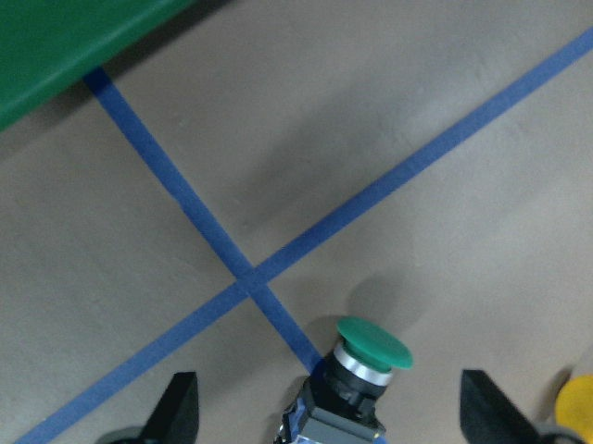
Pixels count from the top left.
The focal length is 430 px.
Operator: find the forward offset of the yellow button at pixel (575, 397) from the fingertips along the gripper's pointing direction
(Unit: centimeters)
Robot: 6.0 centimeters forward.
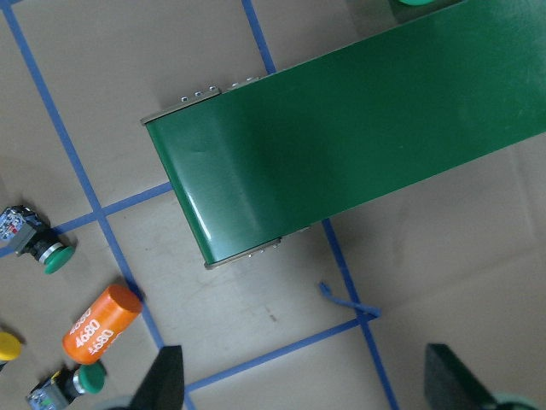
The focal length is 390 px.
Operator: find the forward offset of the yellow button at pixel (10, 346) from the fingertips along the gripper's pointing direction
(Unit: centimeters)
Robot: 27.9 centimeters forward.
